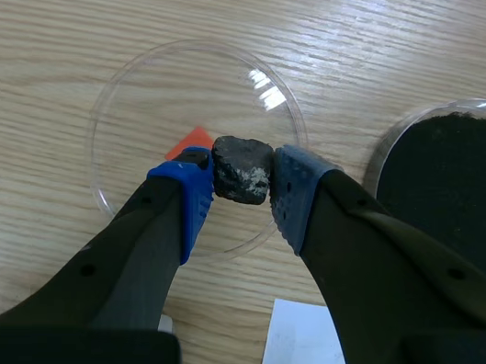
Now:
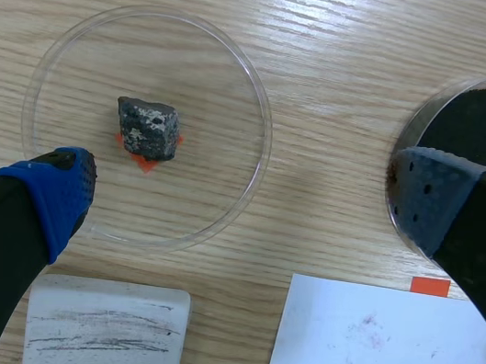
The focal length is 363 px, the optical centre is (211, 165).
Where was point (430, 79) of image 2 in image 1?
[393, 108]
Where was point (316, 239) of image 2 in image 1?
[295, 263]
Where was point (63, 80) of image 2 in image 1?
[56, 117]
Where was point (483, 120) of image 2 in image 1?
[448, 144]
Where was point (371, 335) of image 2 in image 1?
out of view
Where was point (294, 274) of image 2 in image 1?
[276, 299]
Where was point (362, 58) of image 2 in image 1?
[327, 90]
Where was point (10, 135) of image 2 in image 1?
[6, 167]
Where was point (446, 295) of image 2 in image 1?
hidden
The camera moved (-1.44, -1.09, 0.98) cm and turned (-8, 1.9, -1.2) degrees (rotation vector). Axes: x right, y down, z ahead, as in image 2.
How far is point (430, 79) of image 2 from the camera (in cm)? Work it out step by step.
Match in image 1: (393, 108)
Lens distortion: small
Corrected for the turn = (393, 108) rotated by (8, -1.9, 1.2) degrees = (385, 60)
Parallax in x = 385 - 430 = -45 px
Pixels from centre = 385 - 211 = 174 px
Depth = (focal length · move right - pixels from centre · move ahead) / parallax = (363 · (-1.44) - 174 · 0.98) / (-45) = (-522.72 - 170.52) / (-45) = -693.24 / (-45) = 15.4 cm
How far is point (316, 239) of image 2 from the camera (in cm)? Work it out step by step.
Match in image 1: (295, 263)
Lens distortion: small
Corrected for the turn = (295, 263) rotated by (8, -1.9, 1.2) degrees = (279, 211)
Parallax in x = 279 - 316 = -37 px
Pixels from centre = 279 - 211 = 68 px
Depth = (focal length · move right - pixels from centre · move ahead) / parallax = (363 · (-1.44) - 68 · 0.98) / (-37) = (-522.72 - 66.64) / (-37) = -589.36 / (-37) = 15.9 cm
